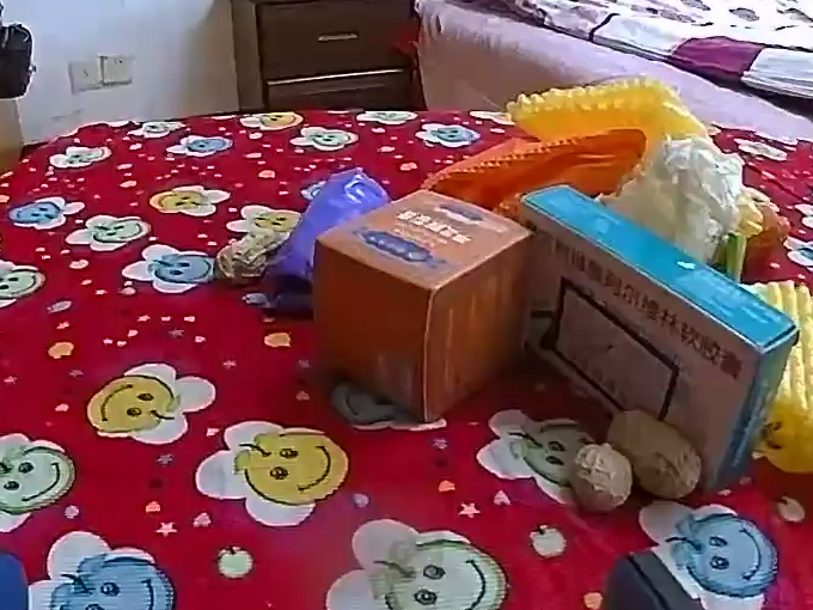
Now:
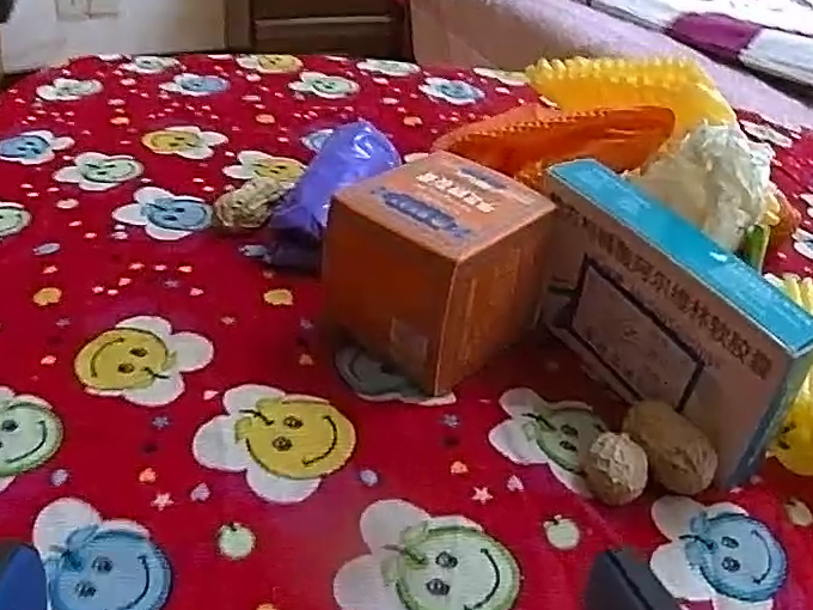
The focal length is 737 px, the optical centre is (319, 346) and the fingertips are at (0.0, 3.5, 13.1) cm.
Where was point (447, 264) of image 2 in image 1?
[423, 294]
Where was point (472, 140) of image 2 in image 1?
[454, 178]
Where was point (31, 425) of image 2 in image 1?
[45, 466]
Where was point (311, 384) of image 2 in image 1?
[307, 417]
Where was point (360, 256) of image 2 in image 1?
[345, 294]
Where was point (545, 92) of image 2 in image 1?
[526, 126]
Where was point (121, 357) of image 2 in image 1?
[129, 401]
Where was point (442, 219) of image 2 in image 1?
[419, 252]
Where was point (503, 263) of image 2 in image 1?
[480, 291]
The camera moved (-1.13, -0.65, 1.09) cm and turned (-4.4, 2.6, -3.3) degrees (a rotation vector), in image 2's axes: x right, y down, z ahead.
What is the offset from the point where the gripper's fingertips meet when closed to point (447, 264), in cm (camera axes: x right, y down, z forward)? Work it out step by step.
Match in image 1: (423, 294)
Lens distortion: small
With the camera's turn undone = (423, 294) rotated by (4.4, -2.6, 3.3) degrees = (394, 242)
Disparity in x = 394 - 447 = -53 px
Pixels from centre = 394 - 319 = 75 px
Depth = (focal length * move right - pixels from centre * move ahead) / disparity = (737 * (-1.13) - 75 * 1.09) / (-53) = (-832.81 - 81.75) / (-53) = -914.56 / (-53) = 17.3 cm
Right of the camera = (x - centre x) * depth / focal length = (447 - 319) * 17.3 / 737 = 3.0 cm
Down from the camera = (y - centre y) * depth / focal length = (264 - 346) * 17.3 / 737 = -1.9 cm
From the fingertips = (right, down, depth) - fingertips = (3.0, -1.9, 17.3) - (0.0, 3.5, 13.1) = (3.0, -5.4, 4.2) cm
Between the fingers? no
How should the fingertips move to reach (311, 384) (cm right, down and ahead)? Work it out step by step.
Match in image 1: (307, 417)
Lens distortion: small
With the camera's turn undone = (307, 417) rotated by (4.4, -2.6, 3.3) degrees = (271, 359)
Disparity in x = 271 - 311 = -40 px
Pixels from centre = 271 - 319 = -48 px
Depth = (focal length * move right - pixels from centre * move ahead) / disparity = (737 * (-1.13) - (-48) * 1.09) / (-40) = (-832.81 - (-52.32)) / (-40) = -780.49 / (-40) = 19.5 cm
Right of the camera = (x - centre x) * depth / focal length = (311 - 319) * 19.5 / 737 = -0.2 cm
Down from the camera = (y - centre y) * depth / focal length = (384 - 346) * 19.5 / 737 = 1.0 cm
From the fingertips = (right, down, depth) - fingertips = (-0.2, 1.0, 19.5) - (0.0, 3.5, 13.1) = (-0.2, -2.5, 6.4) cm
Between the fingers? no
